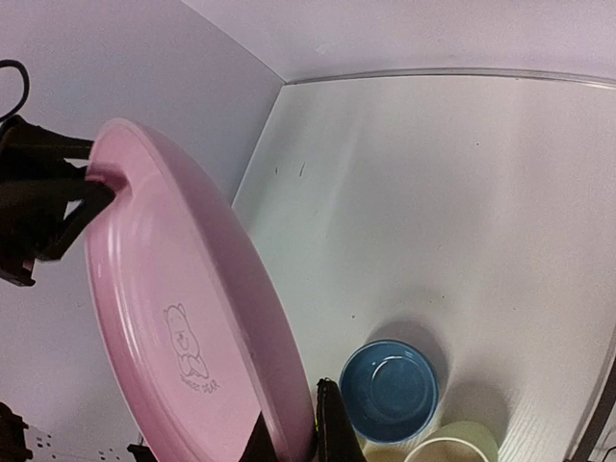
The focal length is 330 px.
**Q: distance between the point at [471, 66] and the point at [332, 215] in metres? Format: JSON**
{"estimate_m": 0.316}

**distance camera the point at [332, 215]
I need it in metres. Format: JSON**
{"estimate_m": 0.487}

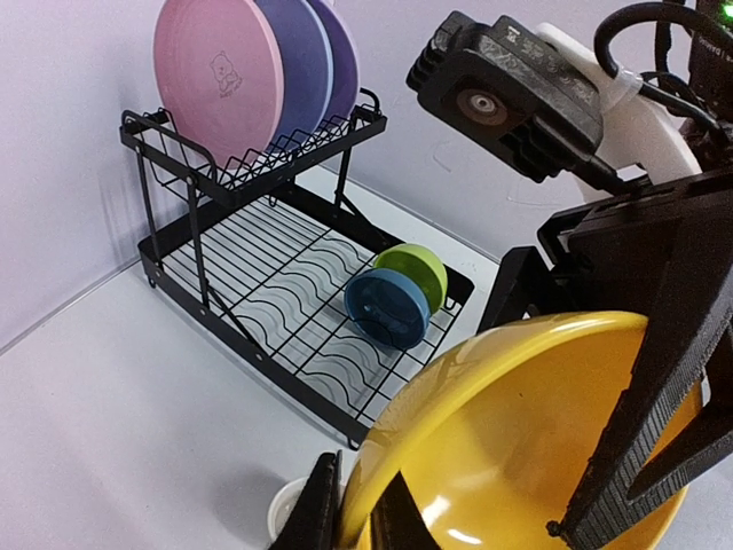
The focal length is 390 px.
**Q: distance between the point at [357, 315] and the point at [305, 494] in metres? Format: JSON**
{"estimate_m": 0.447}

**distance camera the point at [305, 494]
I need it in metres. Format: JSON**
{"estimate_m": 0.072}

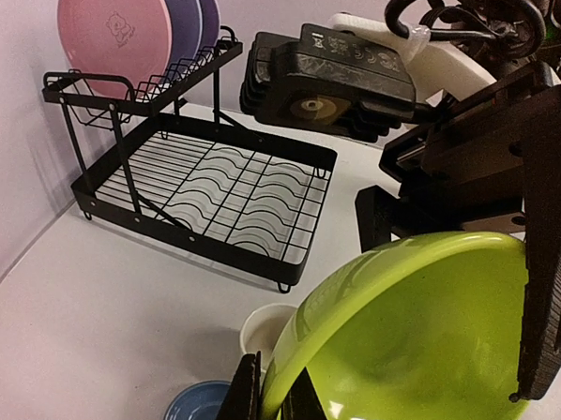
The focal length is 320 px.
**Q: distance between the point at [52, 134] and the point at [174, 41] in metres? Format: JSON**
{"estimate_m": 0.305}

**distance camera the point at [385, 397]
I need it in metres. Format: JSON**
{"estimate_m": 0.114}

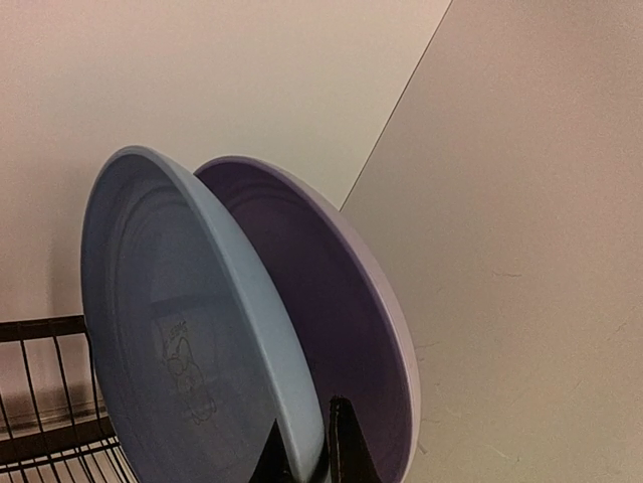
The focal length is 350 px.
**Q: distance between the point at [38, 126] and the point at [150, 72] in metres? Format: JSON**
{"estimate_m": 0.094}

**distance camera the point at [233, 140]
I need it in metres. Format: JSON**
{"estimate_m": 0.314}

